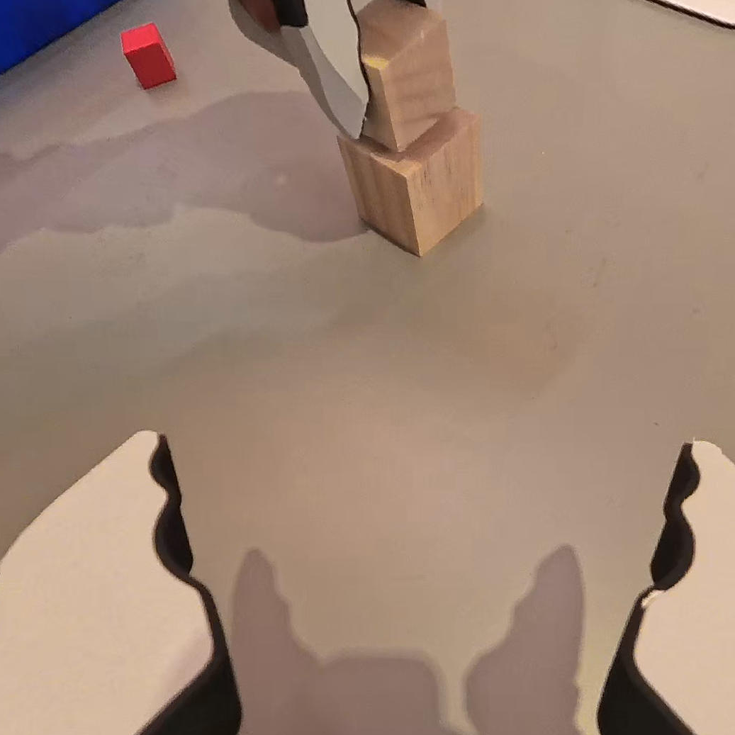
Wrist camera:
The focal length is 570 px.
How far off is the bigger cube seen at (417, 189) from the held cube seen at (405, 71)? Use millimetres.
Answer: around 48 millimetres
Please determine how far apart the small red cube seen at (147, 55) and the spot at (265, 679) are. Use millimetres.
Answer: around 415 millimetres
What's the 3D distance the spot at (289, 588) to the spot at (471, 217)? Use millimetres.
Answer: around 220 millimetres
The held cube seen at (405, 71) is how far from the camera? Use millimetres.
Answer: around 263 millimetres
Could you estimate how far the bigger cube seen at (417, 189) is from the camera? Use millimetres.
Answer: around 291 millimetres
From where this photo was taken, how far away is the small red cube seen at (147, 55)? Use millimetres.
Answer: around 447 millimetres
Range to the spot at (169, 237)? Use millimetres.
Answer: around 374 millimetres
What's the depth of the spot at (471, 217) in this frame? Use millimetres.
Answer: around 331 millimetres
